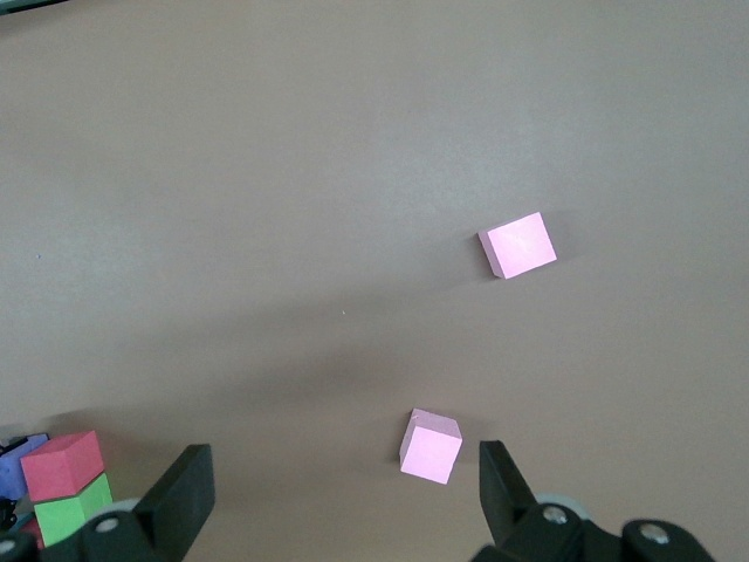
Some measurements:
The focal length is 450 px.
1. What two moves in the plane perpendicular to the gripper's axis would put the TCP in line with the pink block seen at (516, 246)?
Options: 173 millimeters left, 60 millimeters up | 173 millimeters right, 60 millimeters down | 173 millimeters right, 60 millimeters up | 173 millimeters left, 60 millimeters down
173 millimeters right, 60 millimeters up
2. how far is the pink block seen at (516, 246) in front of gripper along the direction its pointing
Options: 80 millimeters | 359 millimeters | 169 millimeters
359 millimeters
